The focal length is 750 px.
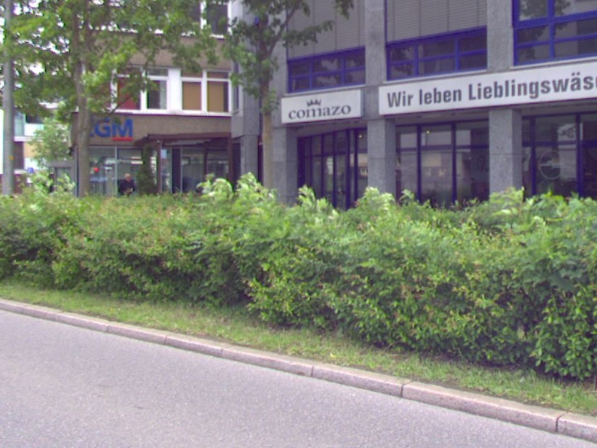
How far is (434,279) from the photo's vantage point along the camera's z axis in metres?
6.11

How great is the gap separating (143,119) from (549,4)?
20169 mm

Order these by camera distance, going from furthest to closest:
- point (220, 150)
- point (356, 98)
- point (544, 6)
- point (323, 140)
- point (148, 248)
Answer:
point (220, 150), point (323, 140), point (356, 98), point (544, 6), point (148, 248)

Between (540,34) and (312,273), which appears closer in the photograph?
(312,273)

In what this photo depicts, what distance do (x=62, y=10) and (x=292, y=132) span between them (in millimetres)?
8982

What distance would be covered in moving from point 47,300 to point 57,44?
17683mm

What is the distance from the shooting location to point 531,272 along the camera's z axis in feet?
17.3

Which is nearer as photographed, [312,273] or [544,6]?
[312,273]

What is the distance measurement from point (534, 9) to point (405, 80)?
361 centimetres

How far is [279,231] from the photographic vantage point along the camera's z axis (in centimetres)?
773

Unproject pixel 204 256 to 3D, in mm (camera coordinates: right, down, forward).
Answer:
(-1028, 341, 8594)

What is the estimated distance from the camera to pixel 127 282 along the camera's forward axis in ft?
31.6

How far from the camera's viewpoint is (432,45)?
1793cm

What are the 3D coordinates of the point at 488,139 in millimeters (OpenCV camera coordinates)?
(5418, -2313, 20846)

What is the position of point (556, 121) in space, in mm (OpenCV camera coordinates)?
(6671, -2559, 18730)

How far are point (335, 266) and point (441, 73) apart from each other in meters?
11.5

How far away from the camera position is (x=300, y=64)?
840 inches

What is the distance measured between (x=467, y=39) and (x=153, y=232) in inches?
419

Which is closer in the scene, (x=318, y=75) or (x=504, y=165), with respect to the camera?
(x=504, y=165)

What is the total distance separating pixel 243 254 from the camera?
775 cm

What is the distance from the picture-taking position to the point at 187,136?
32.5 meters

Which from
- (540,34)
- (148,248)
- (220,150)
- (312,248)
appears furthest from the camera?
(220,150)

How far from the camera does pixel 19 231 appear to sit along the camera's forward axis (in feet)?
36.3
